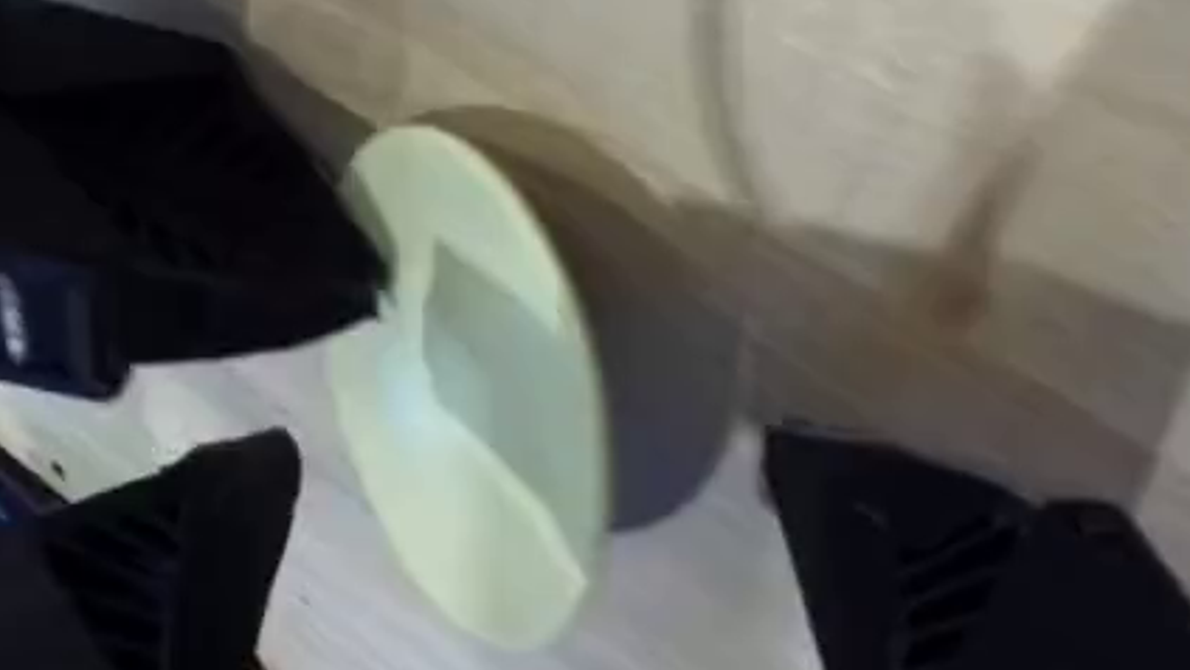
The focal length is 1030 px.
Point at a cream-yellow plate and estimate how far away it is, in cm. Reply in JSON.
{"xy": [465, 378], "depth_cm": 23.4}
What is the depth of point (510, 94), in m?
0.210
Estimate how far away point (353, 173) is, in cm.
23.6
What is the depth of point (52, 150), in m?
0.211
